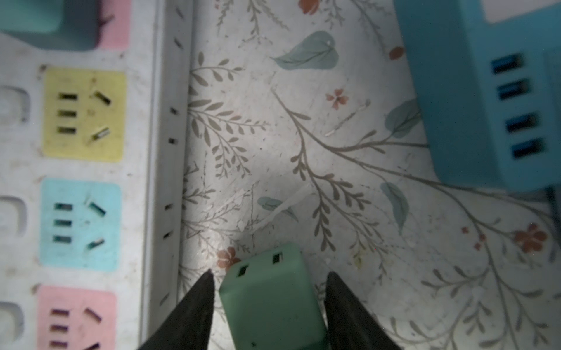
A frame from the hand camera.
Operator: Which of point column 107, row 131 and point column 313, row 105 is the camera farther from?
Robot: point column 313, row 105
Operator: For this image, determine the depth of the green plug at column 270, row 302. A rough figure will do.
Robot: 3 inches
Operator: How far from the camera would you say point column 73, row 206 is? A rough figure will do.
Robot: 3 inches
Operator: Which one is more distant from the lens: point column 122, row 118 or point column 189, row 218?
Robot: point column 189, row 218
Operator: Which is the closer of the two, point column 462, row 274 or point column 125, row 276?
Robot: point column 125, row 276
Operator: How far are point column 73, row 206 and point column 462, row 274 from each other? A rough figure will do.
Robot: 8 inches
